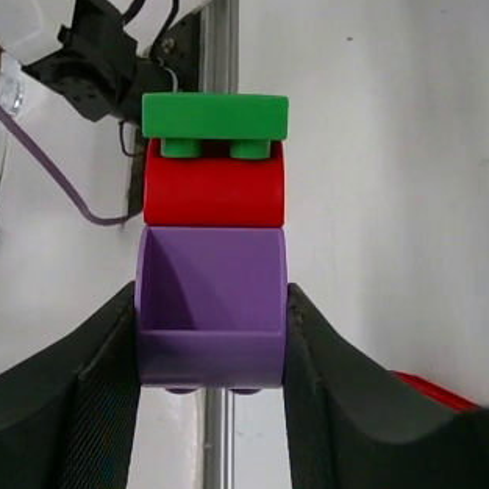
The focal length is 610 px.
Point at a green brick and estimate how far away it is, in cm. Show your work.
Position in the image: (172, 114)
Edge pixels: (142, 115), (286, 118)
Span in pixels = sqrt((286 - 142)^2 + (118 - 115)^2) = 144 px
True span ≈ 3.1 cm
Distance from the camera = focal length * true span / span in pixels = 610 * 3.1 / 144 = 13.1 cm
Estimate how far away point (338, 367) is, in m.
0.09
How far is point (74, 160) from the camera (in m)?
0.75
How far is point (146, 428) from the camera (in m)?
0.49
